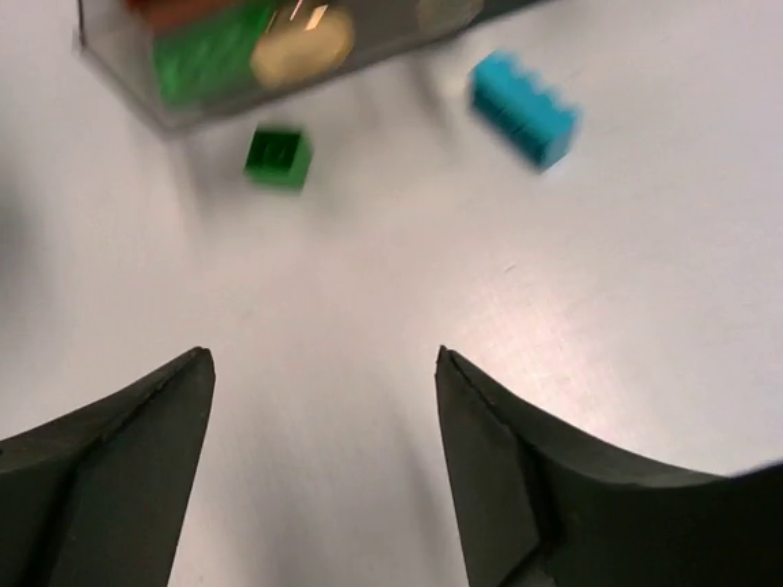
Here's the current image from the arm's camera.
If x-coordinates increased from the right edge toward the left edge, would the green lego near <280, 152> have a higher x-coordinate than the cyan lego near <507, 96>?
Answer: Yes.
If this photo were flipped left to right, would the cyan lego near <507, 96> appear to the right or left of the green lego near <280, 152>?
Answer: Left.
